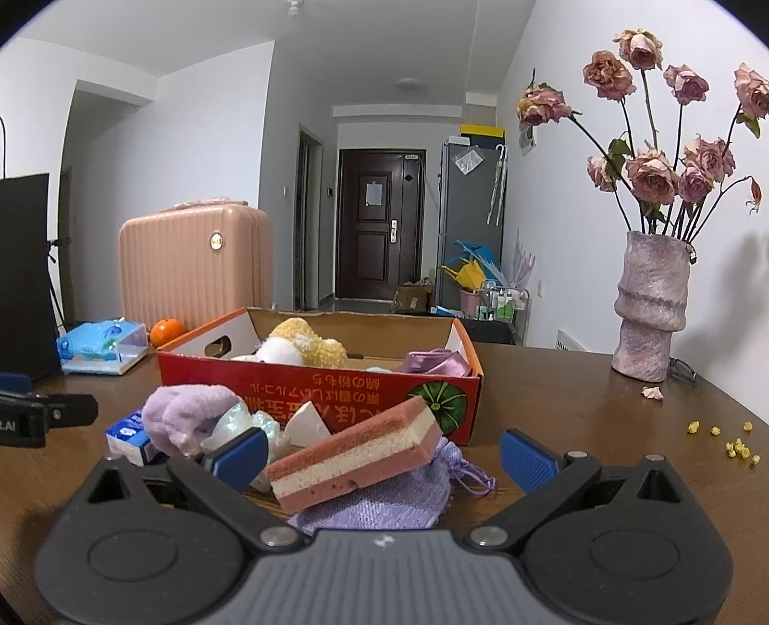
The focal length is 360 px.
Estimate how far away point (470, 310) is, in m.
2.67
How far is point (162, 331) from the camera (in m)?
0.50
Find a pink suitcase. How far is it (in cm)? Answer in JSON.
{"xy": [193, 261], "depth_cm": 53.0}
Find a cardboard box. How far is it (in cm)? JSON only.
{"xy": [348, 395], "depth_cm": 30.9}
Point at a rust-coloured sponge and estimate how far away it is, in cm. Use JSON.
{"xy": [396, 441], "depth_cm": 18.2}
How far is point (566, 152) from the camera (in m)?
1.29
